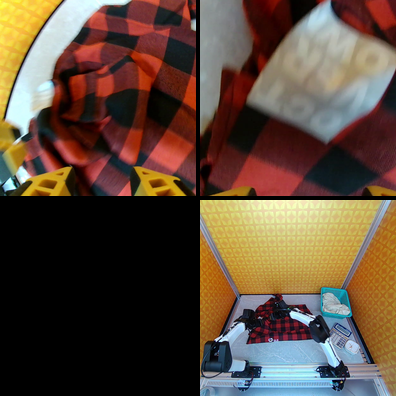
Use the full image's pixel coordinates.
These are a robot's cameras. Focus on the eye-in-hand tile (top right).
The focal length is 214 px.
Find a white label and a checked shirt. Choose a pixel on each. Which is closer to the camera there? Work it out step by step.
White label: pixel (323, 73), depth ≈ 9.5 cm
Checked shirt: pixel (297, 181), depth ≈ 12.3 cm
Compare the depths: 9.5 < 12.3
Answer: white label
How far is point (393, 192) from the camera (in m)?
0.08
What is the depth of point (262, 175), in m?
0.12
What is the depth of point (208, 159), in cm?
11.7
